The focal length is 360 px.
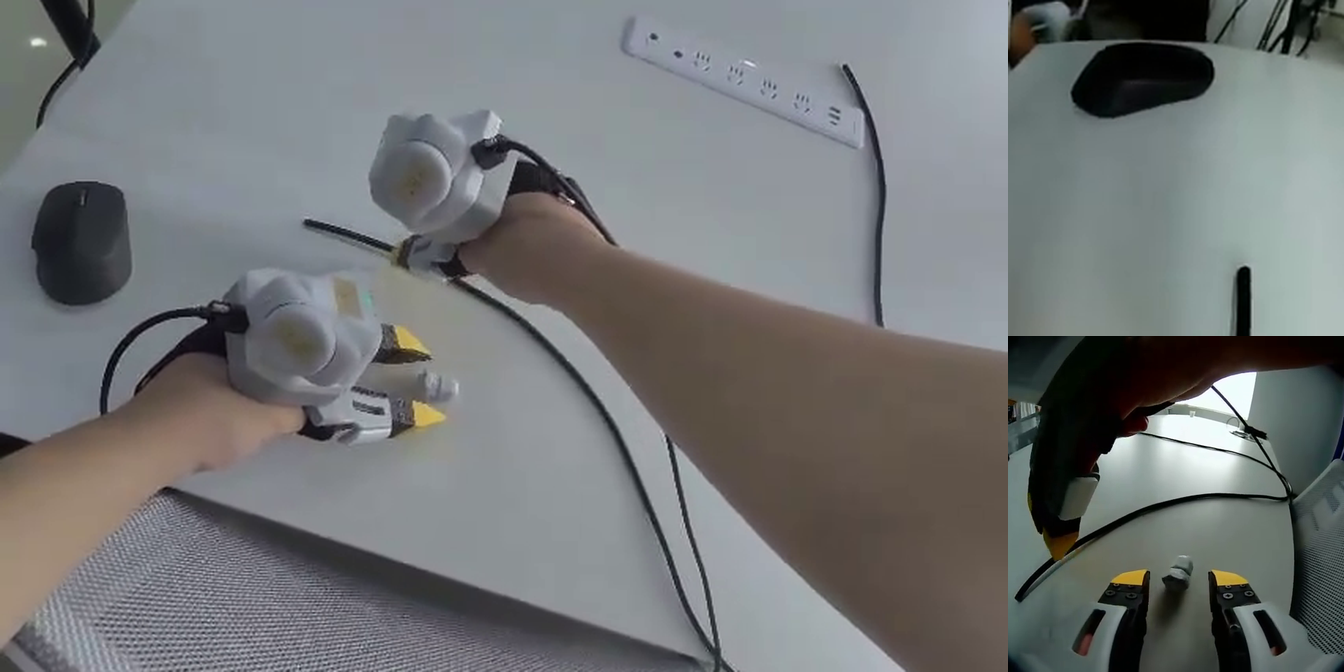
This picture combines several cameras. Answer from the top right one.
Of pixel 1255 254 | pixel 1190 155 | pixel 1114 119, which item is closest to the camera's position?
pixel 1255 254

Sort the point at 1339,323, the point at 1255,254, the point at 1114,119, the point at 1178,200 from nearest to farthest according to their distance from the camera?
the point at 1339,323
the point at 1255,254
the point at 1178,200
the point at 1114,119

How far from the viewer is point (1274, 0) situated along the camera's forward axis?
141.3cm

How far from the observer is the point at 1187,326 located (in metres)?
0.15

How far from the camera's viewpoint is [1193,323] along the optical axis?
0.15 metres

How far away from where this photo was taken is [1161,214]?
0.19m

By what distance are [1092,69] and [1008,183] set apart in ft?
0.31

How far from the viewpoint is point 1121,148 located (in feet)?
0.74

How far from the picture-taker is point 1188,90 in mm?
245

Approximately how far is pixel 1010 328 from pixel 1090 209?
0.252 ft

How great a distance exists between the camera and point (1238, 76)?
11.26 inches

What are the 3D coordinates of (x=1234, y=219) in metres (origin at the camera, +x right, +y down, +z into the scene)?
(0.031, 0.027, 0.187)

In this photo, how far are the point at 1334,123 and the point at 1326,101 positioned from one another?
0.03m

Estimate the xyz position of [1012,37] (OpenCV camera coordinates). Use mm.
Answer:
(-325, -272, 618)

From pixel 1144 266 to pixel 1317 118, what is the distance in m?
0.17

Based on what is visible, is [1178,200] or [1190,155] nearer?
[1178,200]

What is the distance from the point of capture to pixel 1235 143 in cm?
22.8

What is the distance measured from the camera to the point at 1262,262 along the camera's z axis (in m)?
0.17

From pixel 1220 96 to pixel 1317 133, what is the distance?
3.00 inches

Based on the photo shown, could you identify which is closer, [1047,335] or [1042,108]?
[1047,335]

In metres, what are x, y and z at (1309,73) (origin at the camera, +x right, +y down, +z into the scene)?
(0.112, -0.090, 0.296)

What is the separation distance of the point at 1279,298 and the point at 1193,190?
0.252 ft

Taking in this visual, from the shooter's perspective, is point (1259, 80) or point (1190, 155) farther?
point (1259, 80)
